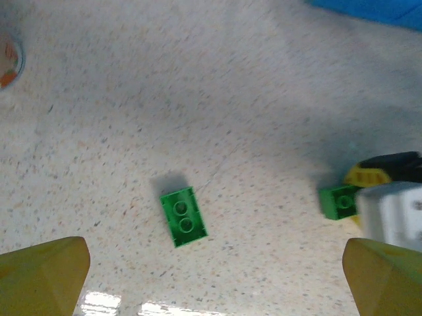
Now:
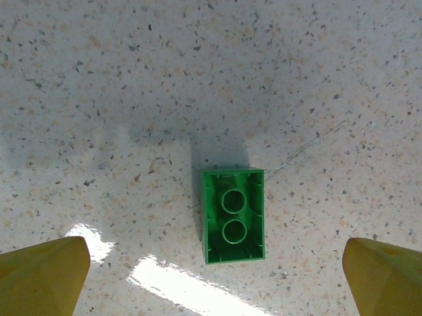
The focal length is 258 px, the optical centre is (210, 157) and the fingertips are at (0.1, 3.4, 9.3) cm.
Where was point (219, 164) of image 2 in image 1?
[171, 190]
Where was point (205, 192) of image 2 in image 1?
[163, 207]
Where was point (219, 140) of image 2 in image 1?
[166, 177]
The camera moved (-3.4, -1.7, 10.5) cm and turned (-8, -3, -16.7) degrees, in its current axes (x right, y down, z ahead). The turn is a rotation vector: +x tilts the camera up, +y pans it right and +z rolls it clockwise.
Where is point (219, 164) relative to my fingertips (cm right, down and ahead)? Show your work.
Match in image 1: (171, 190)
Lens distortion: small
Without the rotation = (171, 190) rotated by (8, 3, 16.7) degrees = (182, 144)
Disparity in x = 182 - 219 = -37 px
Pixels from centre = 182 - 210 = -28 px
Depth = (focal length * move right - pixels from centre * move ahead) / disparity = (258 * (-3.4) - (-28) * 10.5) / (-37) = (-877.2 - (-294)) / (-37) = -583.2 / (-37) = 15.8 cm
Right of the camera = (x - centre x) * depth / focal length = (219 - 210) * 15.8 / 258 = 0.6 cm
Down from the camera = (y - centre y) * depth / focal length = (164 - 157) * 15.8 / 258 = 0.4 cm
From the fingertips = (right, down, depth) - fingertips = (0.6, 0.4, 15.8) - (0.1, 3.4, 9.3) = (0.5, -3.0, 6.5) cm
Would closing now pinch that exact spot? no
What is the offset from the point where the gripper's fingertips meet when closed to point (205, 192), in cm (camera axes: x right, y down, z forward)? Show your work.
Match in image 1: (163, 207)
Lens distortion: small
Without the rotation = (163, 207) rotated by (8, 3, 16.7) degrees = (170, 157)
Disparity in x = 170 - 205 = -35 px
Pixels from centre = 170 - 210 = -40 px
Depth = (focal length * move right - pixels from centre * move ahead) / disparity = (258 * (-3.4) - (-40) * 10.5) / (-35) = (-877.2 - (-420)) / (-35) = -457.2 / (-35) = 13.1 cm
Right of the camera = (x - centre x) * depth / focal length = (205 - 210) * 13.1 / 258 = -0.3 cm
Down from the camera = (y - centre y) * depth / focal length = (192 - 157) * 13.1 / 258 = 1.8 cm
From the fingertips = (right, down, depth) - fingertips = (-0.3, 1.8, 13.1) - (0.1, 3.4, 9.3) = (-0.4, -1.6, 3.8) cm
Would closing now pinch that exact spot? no
